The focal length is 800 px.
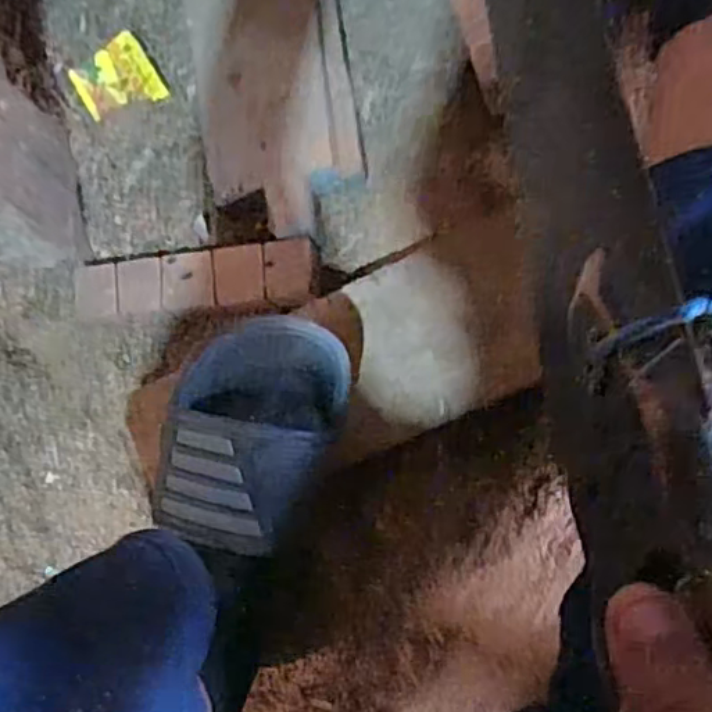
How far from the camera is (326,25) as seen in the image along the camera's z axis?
61.4 cm

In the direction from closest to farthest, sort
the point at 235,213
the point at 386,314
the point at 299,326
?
the point at 299,326 → the point at 386,314 → the point at 235,213

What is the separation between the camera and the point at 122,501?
0.617m

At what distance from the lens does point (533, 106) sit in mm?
617

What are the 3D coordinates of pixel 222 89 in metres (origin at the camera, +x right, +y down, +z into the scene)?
(-0.096, -0.179, 0.606)

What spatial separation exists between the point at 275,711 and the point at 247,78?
45.7 cm

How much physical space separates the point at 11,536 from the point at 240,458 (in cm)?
27.3

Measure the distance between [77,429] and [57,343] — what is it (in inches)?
2.89

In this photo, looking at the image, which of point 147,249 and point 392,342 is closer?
point 392,342

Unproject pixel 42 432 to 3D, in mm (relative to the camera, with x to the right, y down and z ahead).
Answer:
(-252, 64, 628)

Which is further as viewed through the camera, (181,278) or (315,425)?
(181,278)

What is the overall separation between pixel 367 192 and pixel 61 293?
9.96 inches

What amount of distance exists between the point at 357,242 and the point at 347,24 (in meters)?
0.152

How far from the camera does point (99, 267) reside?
2.050 ft

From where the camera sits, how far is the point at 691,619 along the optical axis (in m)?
0.162

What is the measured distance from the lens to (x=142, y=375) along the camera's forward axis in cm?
62.3

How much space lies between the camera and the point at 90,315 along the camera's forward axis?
63.0cm

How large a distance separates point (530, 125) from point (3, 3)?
16.09 inches

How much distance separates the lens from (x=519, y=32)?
61.4 cm

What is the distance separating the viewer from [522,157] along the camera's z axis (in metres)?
0.620

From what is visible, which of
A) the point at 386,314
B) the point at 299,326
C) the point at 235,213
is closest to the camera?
the point at 299,326

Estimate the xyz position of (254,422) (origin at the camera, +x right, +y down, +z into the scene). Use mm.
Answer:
(-62, 43, 477)

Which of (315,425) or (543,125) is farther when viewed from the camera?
(543,125)
